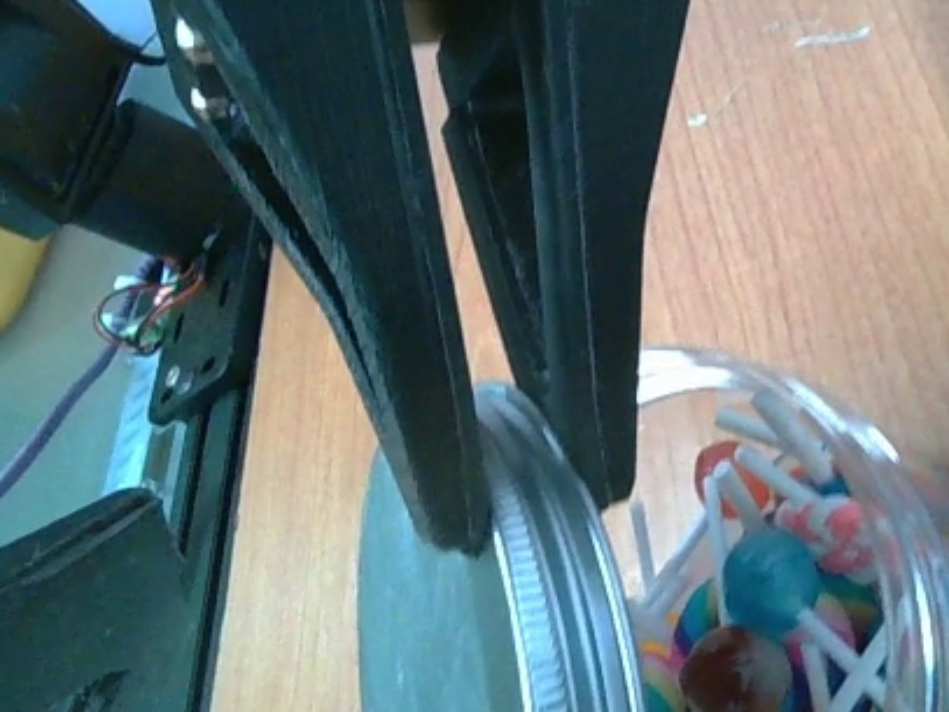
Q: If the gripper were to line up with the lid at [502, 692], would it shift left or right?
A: left
